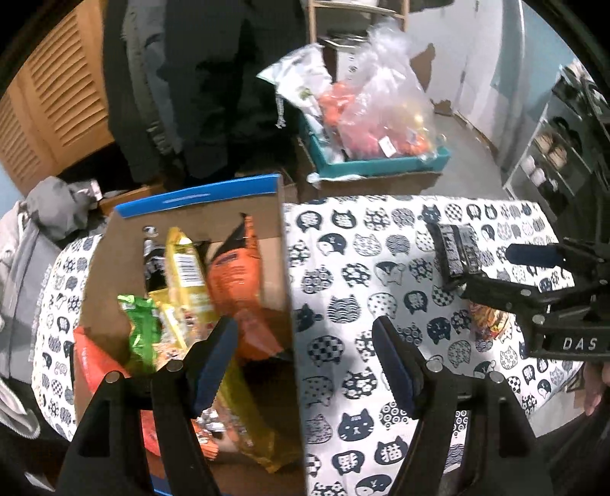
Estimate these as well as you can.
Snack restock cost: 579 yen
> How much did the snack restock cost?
579 yen
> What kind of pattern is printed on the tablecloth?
It has black, grey and white cartoon cats printed on a white background.
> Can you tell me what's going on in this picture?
Black gripper jaws reach over a table with a cat-print cloth and a cardboard box of colourful snack packets, while another gripper on the right is near a packet, in a cluttered room.
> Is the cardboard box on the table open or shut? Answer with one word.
Open
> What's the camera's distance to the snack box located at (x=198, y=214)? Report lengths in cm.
26.3
